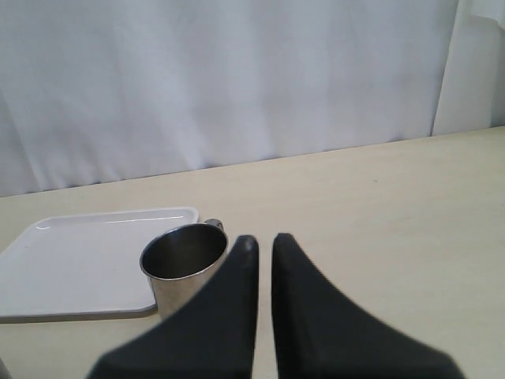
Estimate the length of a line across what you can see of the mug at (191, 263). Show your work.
Real size: about 7.6 cm
Edge pixels: (149, 281), (226, 250)
Size in the image = sqrt((226 - 149)^2 + (281 - 250)^2) = 83 px
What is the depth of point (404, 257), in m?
0.43
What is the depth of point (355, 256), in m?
0.45
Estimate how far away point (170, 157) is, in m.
0.72
